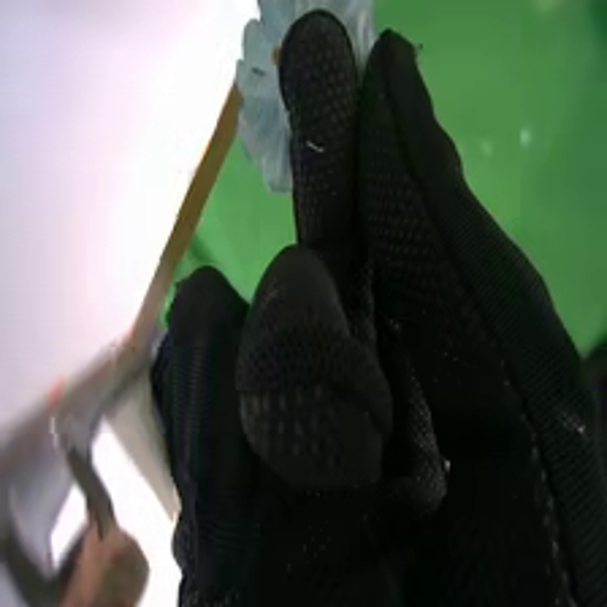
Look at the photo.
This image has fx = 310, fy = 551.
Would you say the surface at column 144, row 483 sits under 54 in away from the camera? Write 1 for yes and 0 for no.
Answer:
0
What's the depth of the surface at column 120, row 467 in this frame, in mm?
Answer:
Roughly 2528 mm from the viewpoint.
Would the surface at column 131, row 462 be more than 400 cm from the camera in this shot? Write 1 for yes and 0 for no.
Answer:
0
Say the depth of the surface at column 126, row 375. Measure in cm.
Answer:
It's about 259.6 cm away.
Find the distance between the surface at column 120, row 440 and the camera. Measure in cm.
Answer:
It's roughly 253.7 cm from the lens.
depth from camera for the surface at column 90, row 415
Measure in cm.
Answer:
I'd estimate 237.9 cm.
